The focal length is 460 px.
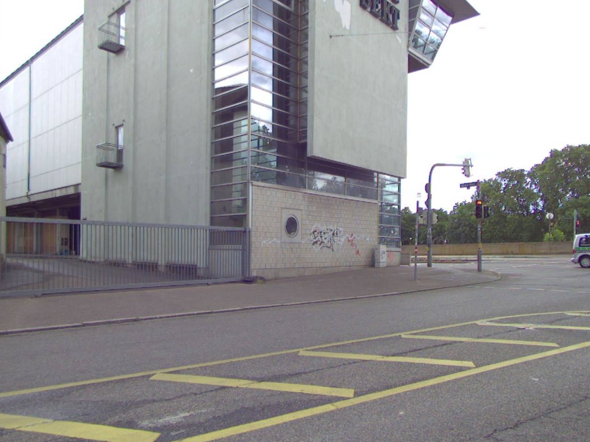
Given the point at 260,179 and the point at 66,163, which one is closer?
the point at 260,179

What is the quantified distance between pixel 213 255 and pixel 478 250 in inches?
1537

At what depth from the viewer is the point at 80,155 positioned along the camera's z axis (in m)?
22.2

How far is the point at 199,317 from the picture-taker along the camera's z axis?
865 cm

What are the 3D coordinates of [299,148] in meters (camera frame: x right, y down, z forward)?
(0.13, -2.86, 19.04)

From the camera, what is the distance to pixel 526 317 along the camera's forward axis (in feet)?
29.8

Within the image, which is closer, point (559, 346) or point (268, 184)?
point (559, 346)

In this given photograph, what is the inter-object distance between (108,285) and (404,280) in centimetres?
1029

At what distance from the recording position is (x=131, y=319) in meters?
8.41

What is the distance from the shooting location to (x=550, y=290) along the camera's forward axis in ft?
45.0

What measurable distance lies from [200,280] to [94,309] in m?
6.81

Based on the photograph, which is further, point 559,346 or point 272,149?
point 272,149

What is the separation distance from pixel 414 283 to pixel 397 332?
9.42 m

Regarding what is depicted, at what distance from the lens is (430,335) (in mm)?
7246

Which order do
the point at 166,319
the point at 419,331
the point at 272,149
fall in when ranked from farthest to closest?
the point at 272,149, the point at 166,319, the point at 419,331

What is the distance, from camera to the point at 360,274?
61.3ft

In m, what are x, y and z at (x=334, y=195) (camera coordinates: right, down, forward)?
(1.93, -1.20, 23.19)

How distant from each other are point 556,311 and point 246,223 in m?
11.1

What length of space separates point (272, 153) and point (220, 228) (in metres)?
4.41

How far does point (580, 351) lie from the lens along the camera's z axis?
6563mm

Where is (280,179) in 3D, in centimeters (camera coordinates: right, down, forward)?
(-68, -173, 1989)

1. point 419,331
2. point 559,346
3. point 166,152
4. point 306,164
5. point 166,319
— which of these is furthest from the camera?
point 306,164

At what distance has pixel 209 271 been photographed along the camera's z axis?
53.5 ft
